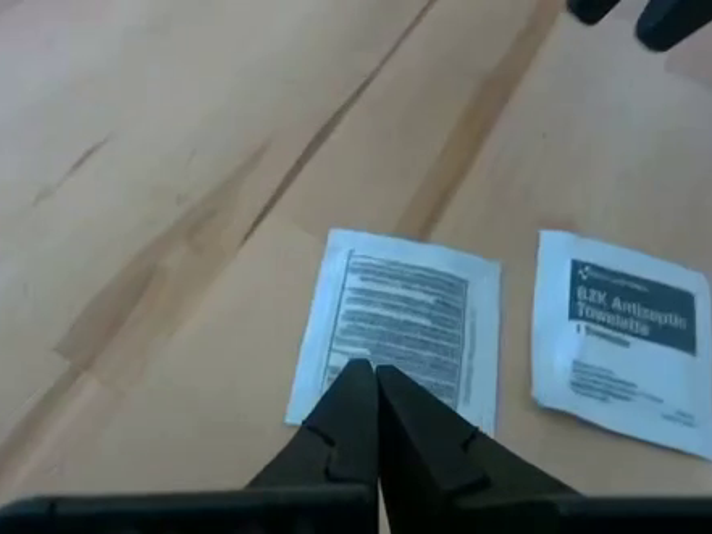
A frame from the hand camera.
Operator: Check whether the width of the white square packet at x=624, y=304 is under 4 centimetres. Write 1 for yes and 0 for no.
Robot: 0
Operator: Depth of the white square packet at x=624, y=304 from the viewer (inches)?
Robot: 5.8 inches.
